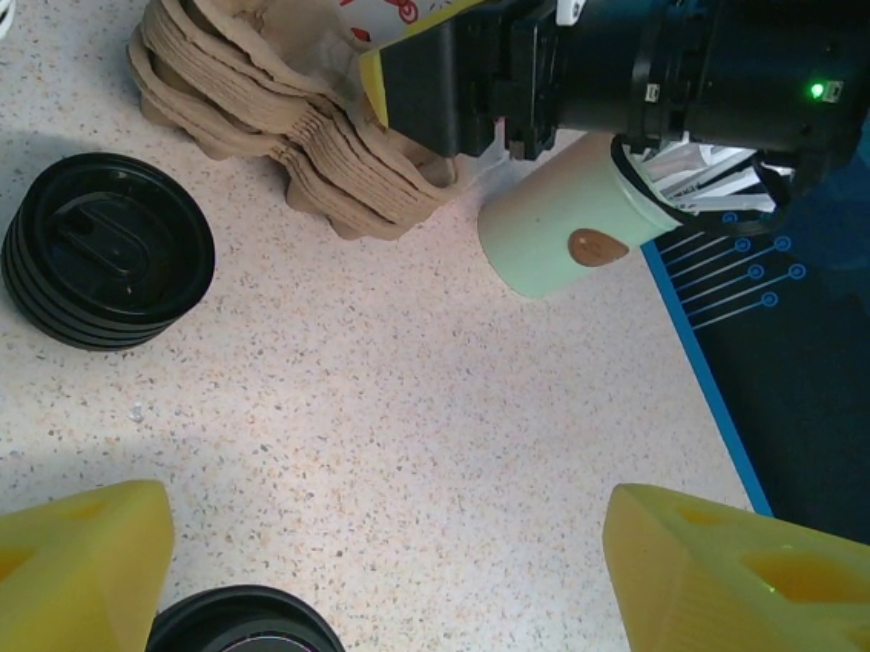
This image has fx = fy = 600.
**Which side of centre, left or right, is the only one the cup is present in?**
right

**With one ping from a sonar on the camera, would it pick up the echo off the black lid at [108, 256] after the one off the cup?**
no

**In a left-right mirrored copy of the photo, which side of the cup is the black lid on, right or left?**
right

**If two balls were rolled at equal speed straight from the camera, one to the black lid and one to the cup, which object would be hit later, the black lid or the cup?**
the cup

**If you were moving the black lid instead, would you move it left or right, as the camera sees it, to put it dead centre?**
right

